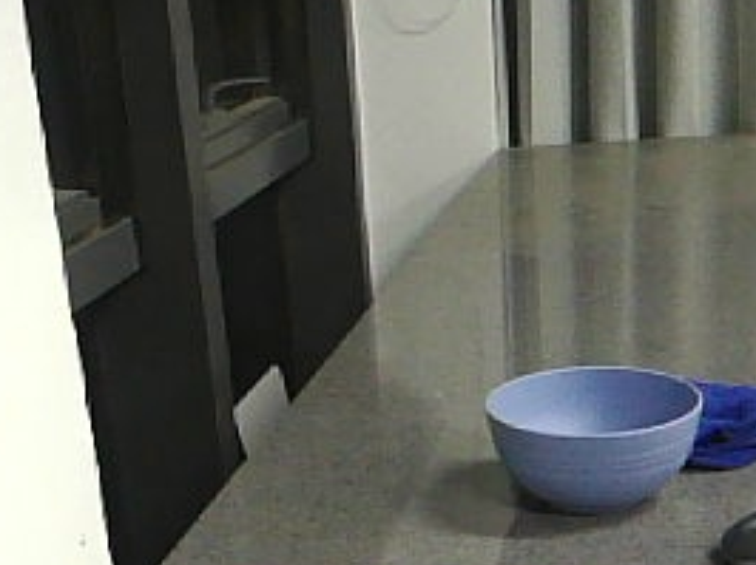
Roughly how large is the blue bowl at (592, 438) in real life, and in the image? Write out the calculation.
Physical span ≈ 12.8 cm
Edge pixels: (493, 440), (692, 440)
Span in pixels = 692 - 493 = 199 px
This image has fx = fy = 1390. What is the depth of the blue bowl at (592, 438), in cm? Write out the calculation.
Depth = focal length * physical span / span in pixels = 1390 * 12.8 / 199 = 89.4 cm
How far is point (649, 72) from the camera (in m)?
2.435
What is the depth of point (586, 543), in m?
0.907
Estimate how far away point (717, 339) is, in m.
1.294
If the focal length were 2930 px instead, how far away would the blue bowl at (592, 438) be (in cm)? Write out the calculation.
Depth = focal length * physical span / span in pixels = 2930 * 12.8 / 199 = 188.5 cm
